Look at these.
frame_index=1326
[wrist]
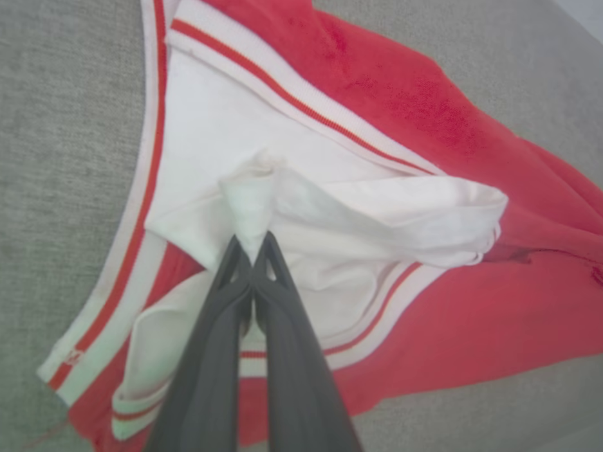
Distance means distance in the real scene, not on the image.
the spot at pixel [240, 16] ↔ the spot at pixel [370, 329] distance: 15cm.
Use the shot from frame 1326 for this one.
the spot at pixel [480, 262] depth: 19cm.
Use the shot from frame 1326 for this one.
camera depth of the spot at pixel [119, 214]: 10cm.
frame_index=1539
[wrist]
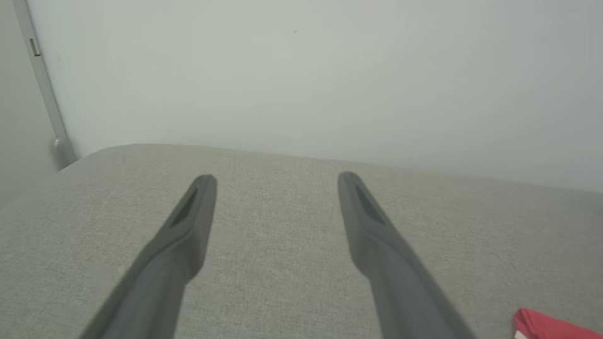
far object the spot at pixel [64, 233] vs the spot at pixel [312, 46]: The spot at pixel [312, 46].
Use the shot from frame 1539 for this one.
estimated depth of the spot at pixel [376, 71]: 57cm.
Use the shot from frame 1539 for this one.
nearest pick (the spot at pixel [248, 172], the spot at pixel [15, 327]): The spot at pixel [15, 327].
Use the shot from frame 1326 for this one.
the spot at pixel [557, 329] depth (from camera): 22cm.
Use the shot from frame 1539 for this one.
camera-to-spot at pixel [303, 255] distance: 29cm.
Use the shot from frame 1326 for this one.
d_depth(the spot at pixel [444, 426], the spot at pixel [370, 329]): 3cm.
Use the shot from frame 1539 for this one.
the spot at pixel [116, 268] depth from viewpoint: 26cm.
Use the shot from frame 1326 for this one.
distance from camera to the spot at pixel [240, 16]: 12cm.
